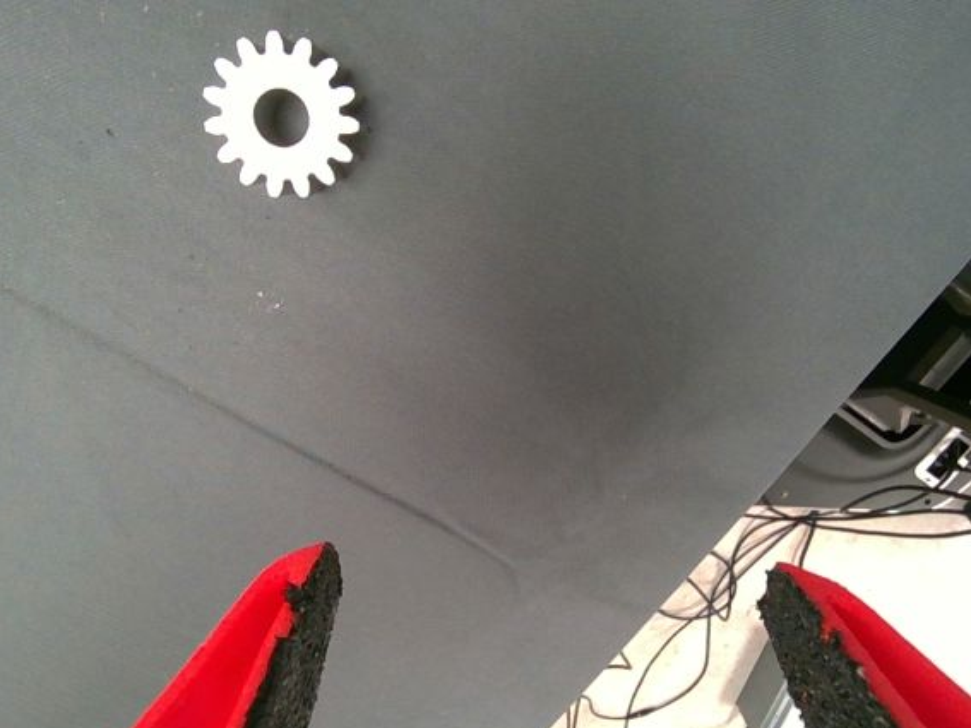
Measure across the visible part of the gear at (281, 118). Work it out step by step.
Actual size ~ 3.9 cm
Edges: (281, 38), (281, 192)
Size in pixels = 192 - 38 = 154 px
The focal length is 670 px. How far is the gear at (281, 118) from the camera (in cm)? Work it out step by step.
Distance from the camera = focal length * actual size / size in pixels = 670 * 3.9 / 154 = 17.0 cm
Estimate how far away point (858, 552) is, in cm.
135.2
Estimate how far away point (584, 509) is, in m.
0.258
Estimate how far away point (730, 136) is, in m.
0.213
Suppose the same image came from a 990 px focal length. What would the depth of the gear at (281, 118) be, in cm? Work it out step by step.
Distance from the camera = focal length * actual size / size in pixels = 990 * 3.9 / 154 = 25.1 cm
